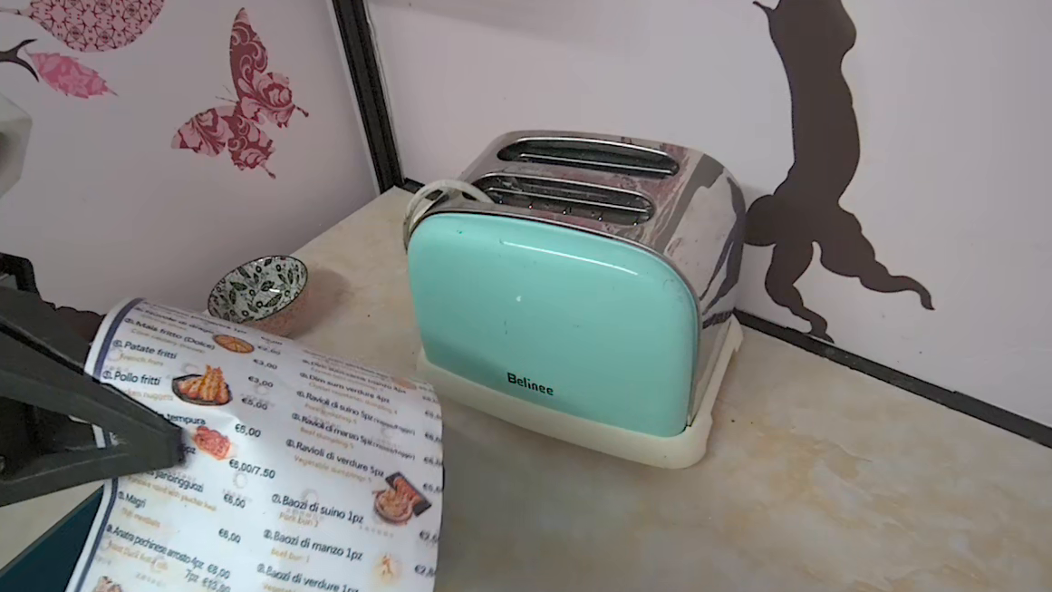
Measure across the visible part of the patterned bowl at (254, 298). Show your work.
Real size ≈ 9.5 cm
Edge pixels: (221, 279), (297, 298)
Size in pixels = √((297 − 221)² + (298 − 279)²) = 78 px
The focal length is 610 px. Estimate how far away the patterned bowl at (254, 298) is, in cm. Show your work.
Depth = focal length × real size / size in pixels = 610 × 9.5 / 78 = 74.3 cm
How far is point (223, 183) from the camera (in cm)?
81.3
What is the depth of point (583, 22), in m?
0.61
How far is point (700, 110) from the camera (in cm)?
57.6
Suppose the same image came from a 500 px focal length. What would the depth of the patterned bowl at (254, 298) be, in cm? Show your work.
Depth = focal length × real size / size in pixels = 500 × 9.5 / 78 = 60.9 cm
